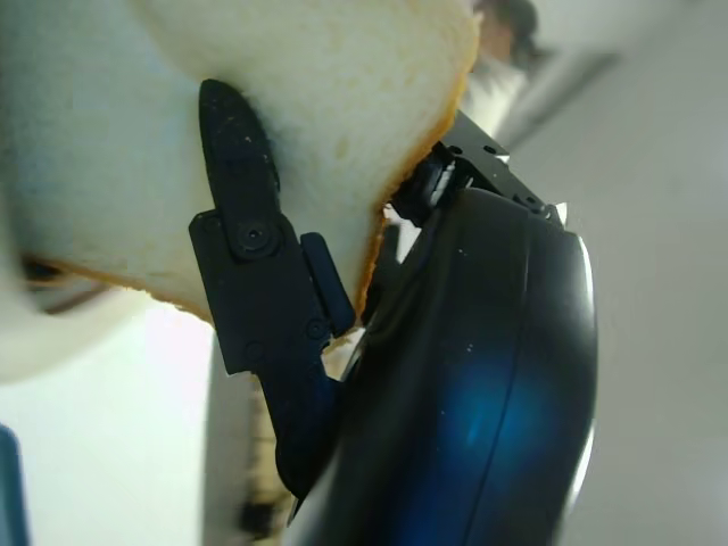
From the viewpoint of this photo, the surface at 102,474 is 0.318 m away.
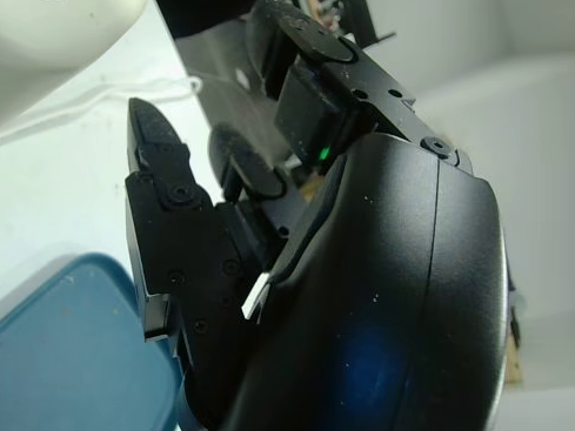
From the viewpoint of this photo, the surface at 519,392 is 3.009 m away.
